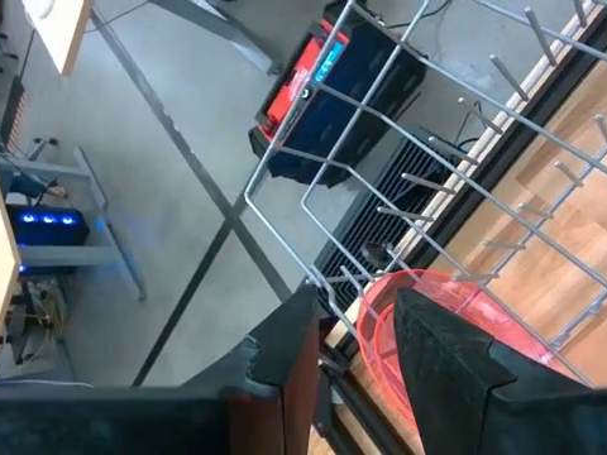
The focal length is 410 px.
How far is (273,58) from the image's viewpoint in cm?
179.8

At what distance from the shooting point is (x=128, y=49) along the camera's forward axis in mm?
2715

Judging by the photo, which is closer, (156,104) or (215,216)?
(215,216)

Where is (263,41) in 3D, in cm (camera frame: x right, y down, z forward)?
(-17.7, -83.8, 185.2)

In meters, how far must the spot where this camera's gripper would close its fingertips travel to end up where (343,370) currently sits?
0.382

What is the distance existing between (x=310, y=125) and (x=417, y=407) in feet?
3.806

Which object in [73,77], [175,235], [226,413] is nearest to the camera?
[226,413]

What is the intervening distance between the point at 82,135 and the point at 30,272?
3.475 feet

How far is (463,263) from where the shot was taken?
0.396m

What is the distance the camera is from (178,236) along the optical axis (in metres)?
2.227

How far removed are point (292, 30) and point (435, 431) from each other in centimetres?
187.4

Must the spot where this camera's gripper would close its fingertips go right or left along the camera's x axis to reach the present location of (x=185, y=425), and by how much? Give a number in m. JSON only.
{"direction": "left", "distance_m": 0.025}

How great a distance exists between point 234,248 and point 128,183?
1139 millimetres

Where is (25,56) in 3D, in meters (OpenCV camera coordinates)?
(-2.717, -1.680, 4.103)

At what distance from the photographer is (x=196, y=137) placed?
2.154m

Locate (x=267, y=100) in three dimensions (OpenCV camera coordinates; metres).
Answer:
(-0.109, -0.389, 1.262)

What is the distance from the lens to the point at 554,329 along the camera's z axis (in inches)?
13.40

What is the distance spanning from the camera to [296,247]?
165.4 centimetres

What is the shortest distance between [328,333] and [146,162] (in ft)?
7.563

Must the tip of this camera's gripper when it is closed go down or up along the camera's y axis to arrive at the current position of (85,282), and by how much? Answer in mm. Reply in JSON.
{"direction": "down", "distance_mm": 377}

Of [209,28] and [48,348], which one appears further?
[48,348]

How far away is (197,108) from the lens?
2166 mm

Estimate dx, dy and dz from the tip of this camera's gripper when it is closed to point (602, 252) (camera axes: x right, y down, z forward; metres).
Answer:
(0.228, 0.000, 0.211)

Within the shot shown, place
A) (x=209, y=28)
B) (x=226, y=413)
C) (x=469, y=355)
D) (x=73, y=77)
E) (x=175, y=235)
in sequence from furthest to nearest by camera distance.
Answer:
(x=73, y=77)
(x=175, y=235)
(x=209, y=28)
(x=469, y=355)
(x=226, y=413)

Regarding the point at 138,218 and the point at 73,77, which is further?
the point at 73,77

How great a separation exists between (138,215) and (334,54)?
1852 mm

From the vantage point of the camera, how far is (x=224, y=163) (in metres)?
1.987
